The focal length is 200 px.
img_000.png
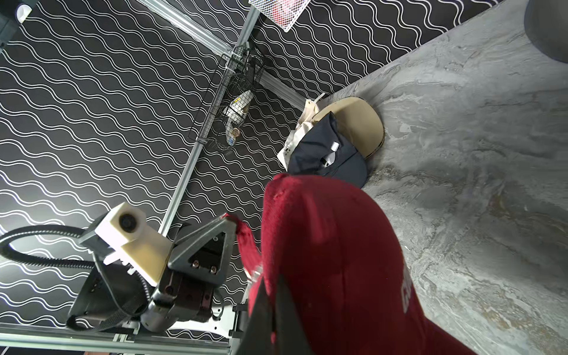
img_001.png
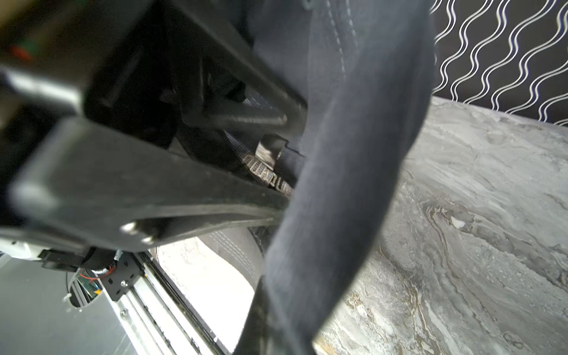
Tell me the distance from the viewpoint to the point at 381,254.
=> About 36.3cm.
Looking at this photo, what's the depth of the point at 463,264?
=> About 33.3cm.
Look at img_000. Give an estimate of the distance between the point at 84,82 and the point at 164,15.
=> About 35.3cm.
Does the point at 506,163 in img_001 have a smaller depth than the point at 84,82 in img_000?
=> Yes.
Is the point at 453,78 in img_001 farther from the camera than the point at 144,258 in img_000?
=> Yes.
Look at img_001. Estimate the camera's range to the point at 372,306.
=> About 32.7cm.
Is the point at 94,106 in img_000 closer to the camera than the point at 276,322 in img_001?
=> No.
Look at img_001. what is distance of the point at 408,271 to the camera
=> About 34.2cm.
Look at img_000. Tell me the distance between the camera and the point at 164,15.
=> About 72.9cm.
